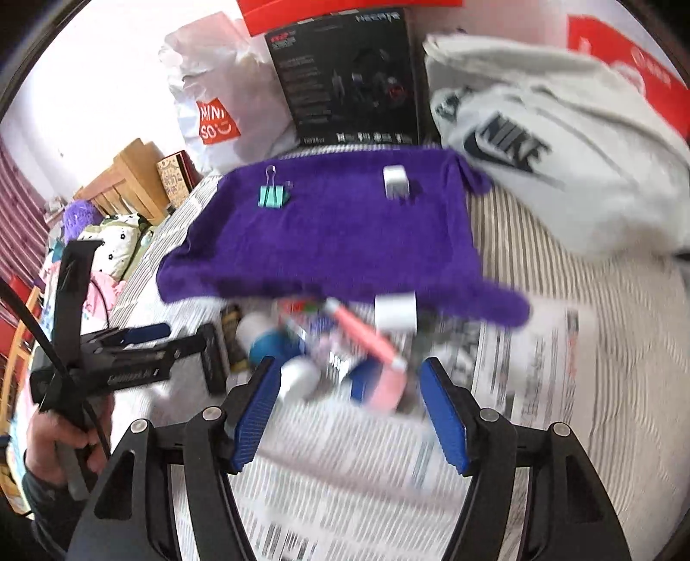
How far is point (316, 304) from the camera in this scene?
208 mm

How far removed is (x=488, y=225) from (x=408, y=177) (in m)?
0.117

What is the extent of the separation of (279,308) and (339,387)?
77 mm

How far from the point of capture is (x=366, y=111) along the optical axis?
330 millimetres

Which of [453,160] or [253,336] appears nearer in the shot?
[253,336]

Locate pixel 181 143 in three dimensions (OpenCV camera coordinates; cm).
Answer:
(-51.8, -45.9, 59.1)

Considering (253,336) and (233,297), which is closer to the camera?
(253,336)

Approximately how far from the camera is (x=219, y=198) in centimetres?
33.7

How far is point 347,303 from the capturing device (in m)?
0.231

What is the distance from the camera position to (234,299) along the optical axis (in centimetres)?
26.4

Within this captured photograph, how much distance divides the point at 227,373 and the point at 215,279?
9.7 cm

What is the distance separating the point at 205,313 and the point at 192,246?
0.092 metres

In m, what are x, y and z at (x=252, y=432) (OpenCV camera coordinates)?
(-0.033, 0.047, 0.077)

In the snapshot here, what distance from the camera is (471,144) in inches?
10.43

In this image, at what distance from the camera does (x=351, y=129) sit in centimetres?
36.7

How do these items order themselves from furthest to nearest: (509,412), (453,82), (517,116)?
(453,82) → (517,116) → (509,412)

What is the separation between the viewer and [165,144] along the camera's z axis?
0.604 m

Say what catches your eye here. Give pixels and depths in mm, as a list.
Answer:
- pink pen (367, 336): 203 mm
- white roll (394, 310): 193 mm
